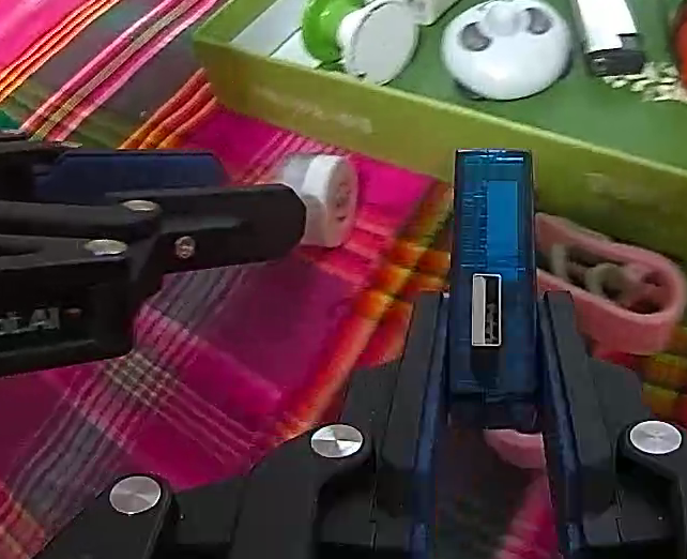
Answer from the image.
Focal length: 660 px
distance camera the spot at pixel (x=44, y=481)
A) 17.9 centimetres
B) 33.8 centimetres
A

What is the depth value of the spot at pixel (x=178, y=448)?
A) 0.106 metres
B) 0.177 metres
B

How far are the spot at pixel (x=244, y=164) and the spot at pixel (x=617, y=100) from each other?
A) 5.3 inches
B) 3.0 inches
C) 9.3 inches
A

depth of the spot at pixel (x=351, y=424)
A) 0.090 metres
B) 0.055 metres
A

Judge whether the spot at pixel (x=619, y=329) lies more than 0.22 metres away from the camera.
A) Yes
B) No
B

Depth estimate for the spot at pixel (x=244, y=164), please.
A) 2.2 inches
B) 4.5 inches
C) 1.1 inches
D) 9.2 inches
D

